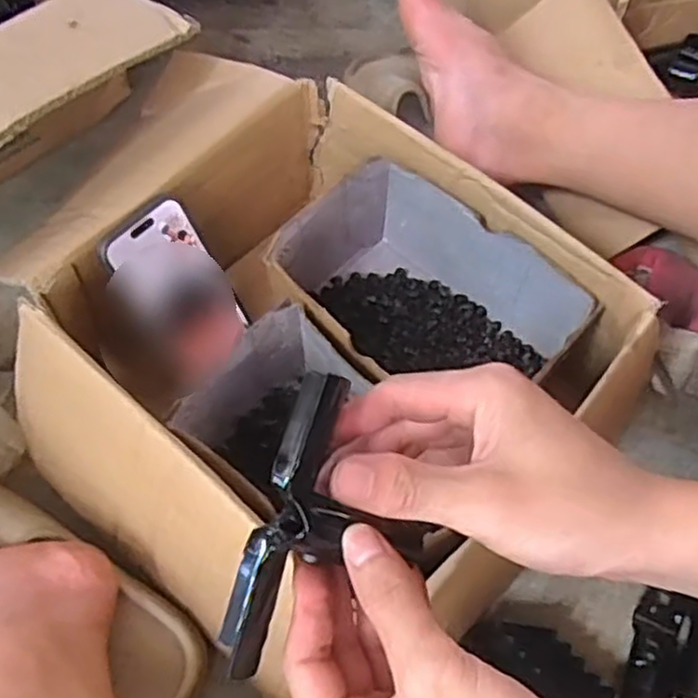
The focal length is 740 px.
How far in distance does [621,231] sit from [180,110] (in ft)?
1.298

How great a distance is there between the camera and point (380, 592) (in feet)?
0.885

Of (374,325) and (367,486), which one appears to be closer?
(367,486)

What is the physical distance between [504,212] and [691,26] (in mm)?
428

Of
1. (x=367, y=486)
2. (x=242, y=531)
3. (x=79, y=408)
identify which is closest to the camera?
(x=367, y=486)

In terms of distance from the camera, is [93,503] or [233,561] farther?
[93,503]

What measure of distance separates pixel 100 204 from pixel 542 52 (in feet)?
1.415

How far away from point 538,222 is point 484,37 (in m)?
0.207

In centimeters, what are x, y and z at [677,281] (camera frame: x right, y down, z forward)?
(28.3, -5.8, 63.4)

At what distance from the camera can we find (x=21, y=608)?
40.7 cm

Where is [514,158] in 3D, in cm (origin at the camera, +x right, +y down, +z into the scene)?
(14.0, -16.1, 62.1)

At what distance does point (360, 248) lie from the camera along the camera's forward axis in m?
0.646

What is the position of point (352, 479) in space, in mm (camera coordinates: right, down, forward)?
(1, 48, 272)

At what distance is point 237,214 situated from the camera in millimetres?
614

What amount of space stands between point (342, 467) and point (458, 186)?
343 mm

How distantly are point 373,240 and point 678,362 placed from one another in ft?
0.906

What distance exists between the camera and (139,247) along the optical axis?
50.6 cm

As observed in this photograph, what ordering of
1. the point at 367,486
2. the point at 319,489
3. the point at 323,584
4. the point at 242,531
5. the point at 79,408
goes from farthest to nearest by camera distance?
1. the point at 79,408
2. the point at 242,531
3. the point at 319,489
4. the point at 323,584
5. the point at 367,486

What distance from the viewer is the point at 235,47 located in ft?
2.635

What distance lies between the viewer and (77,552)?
1.455ft

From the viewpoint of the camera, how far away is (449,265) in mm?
615

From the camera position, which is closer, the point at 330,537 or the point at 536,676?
the point at 330,537

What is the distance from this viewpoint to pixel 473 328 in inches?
24.01
